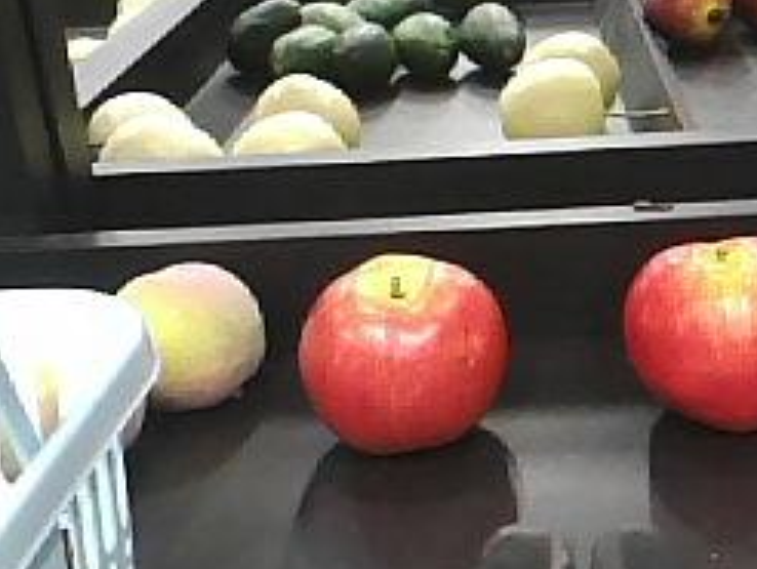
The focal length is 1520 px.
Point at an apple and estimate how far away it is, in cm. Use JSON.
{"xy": [404, 349], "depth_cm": 68.6}
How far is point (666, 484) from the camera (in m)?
0.685
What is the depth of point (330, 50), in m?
1.273
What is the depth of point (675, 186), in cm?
90.9
